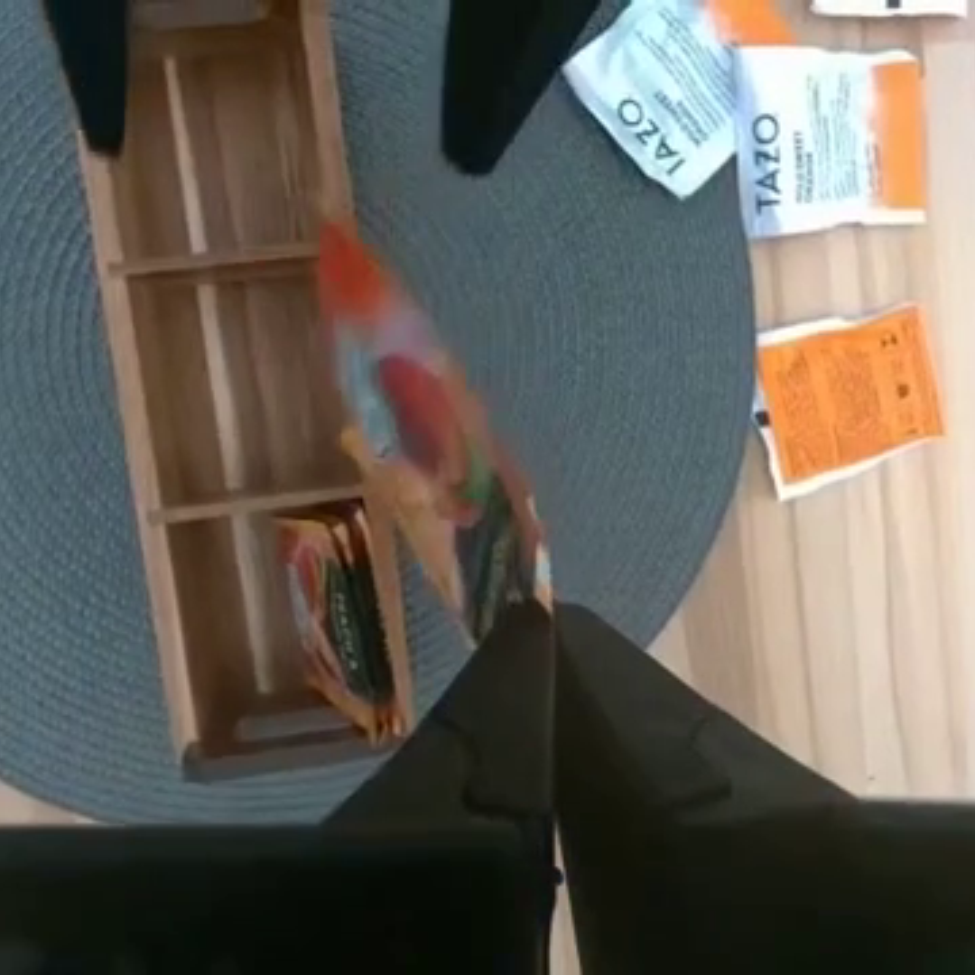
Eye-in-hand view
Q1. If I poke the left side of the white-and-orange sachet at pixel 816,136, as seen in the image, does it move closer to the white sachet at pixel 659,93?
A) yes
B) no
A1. B

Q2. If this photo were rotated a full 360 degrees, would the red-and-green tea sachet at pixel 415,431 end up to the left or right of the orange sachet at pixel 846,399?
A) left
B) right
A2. A

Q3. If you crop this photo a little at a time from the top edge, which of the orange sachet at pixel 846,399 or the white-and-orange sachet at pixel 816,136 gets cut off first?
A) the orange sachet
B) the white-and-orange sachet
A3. B

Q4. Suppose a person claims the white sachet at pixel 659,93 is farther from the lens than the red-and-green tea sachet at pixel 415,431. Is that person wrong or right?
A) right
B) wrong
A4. A

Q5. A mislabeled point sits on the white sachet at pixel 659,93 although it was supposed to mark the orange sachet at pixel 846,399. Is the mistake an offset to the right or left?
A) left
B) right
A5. A

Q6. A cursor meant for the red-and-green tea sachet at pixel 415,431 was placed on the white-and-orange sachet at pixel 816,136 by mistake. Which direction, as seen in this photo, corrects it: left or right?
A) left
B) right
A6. A

